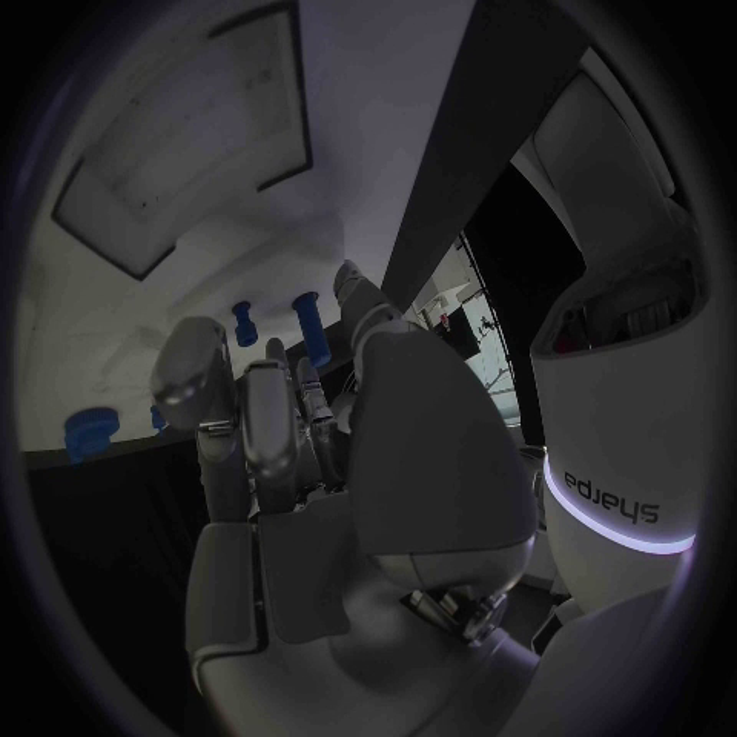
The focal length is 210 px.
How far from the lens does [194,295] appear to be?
3.44 inches

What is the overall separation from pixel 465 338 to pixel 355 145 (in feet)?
5.88

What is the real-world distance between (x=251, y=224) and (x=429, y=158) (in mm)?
99

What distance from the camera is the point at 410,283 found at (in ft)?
0.91

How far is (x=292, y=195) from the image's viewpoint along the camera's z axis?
0.251ft

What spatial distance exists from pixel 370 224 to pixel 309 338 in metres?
0.07

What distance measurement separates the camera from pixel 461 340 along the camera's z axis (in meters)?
1.65

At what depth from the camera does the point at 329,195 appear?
0.287ft

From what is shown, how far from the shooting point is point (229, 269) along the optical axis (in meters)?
0.09

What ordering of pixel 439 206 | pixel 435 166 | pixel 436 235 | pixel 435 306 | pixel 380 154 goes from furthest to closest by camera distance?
1. pixel 435 306
2. pixel 436 235
3. pixel 439 206
4. pixel 435 166
5. pixel 380 154

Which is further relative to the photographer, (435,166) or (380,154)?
(435,166)

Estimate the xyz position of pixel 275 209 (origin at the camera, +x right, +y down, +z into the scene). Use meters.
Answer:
(-0.039, -0.057, 0.077)

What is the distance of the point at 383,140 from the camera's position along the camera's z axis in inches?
2.80

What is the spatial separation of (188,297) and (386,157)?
11.7 centimetres

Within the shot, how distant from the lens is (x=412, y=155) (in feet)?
0.28

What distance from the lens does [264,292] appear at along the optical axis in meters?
0.12

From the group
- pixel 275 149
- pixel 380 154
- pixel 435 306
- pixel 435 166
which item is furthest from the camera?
pixel 435 306

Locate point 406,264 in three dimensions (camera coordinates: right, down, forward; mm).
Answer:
(47, -91, 215)

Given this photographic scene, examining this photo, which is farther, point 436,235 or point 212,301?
point 436,235

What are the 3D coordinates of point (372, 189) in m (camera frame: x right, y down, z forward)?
(0.005, -0.078, 0.097)

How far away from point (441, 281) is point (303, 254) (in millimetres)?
1495

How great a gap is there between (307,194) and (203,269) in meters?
0.06

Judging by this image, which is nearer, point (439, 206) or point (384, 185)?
point (384, 185)
